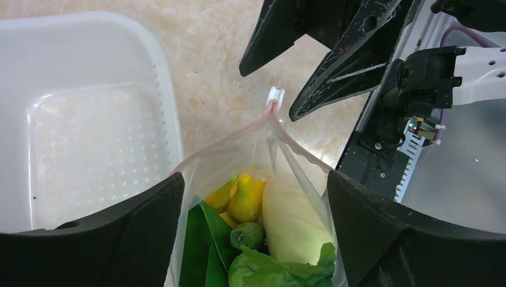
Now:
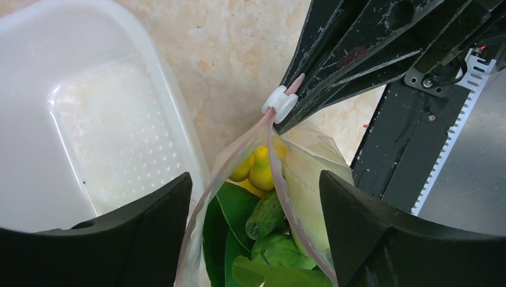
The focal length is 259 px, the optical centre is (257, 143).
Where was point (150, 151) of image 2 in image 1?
[121, 173]
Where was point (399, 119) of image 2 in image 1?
[357, 174]
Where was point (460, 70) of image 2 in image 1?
[400, 139]
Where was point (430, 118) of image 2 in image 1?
[381, 175]
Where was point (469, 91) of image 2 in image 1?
[409, 158]
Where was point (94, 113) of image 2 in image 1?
[74, 127]
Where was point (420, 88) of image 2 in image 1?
[372, 149]
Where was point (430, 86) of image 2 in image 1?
[380, 148]
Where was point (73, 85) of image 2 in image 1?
[61, 98]
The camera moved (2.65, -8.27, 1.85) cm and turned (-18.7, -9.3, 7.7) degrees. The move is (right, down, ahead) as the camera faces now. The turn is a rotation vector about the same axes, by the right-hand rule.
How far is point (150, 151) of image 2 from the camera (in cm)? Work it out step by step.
Same point in image 1: (121, 173)
Lens distortion: small
With the camera's turn undone = (121, 173) rotated by (18.7, 9.3, -7.7) degrees = (170, 103)
Shift in y = 103 - 151 = -48 px
Pixels from centre = 103 - 143 = -40 px
Depth = (focal length · move down - pixels from centre · move ahead) / shift = (259 · (-8.27) - (-40) · 1.85) / (-48) = (-2141.93 - (-74)) / (-48) = -2067.93 / (-48) = 43.1 cm
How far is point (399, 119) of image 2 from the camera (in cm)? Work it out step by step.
Same point in image 1: (357, 174)
Lens distortion: small
With the camera's turn undone = (357, 174) rotated by (18.7, 9.3, -7.7) degrees = (410, 69)
Shift in y = 69 - 119 = -50 px
Pixels from centre = 69 - 143 = -74 px
Depth = (focal length · move down - pixels from centre · move ahead) / shift = (259 · (-8.27) - (-74) · 1.85) / (-50) = (-2141.93 - (-136.9)) / (-50) = -2005.03 / (-50) = 40.1 cm
